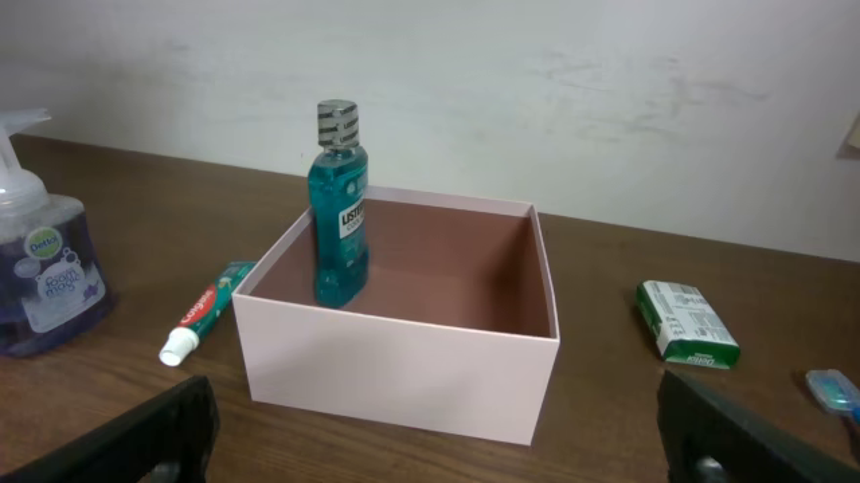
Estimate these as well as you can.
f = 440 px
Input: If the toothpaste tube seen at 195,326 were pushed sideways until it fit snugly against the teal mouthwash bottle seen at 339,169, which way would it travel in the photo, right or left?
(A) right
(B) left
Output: A
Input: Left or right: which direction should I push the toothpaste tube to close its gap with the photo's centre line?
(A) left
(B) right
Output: B
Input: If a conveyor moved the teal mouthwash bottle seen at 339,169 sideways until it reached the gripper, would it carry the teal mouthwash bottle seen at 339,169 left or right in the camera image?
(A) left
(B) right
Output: B
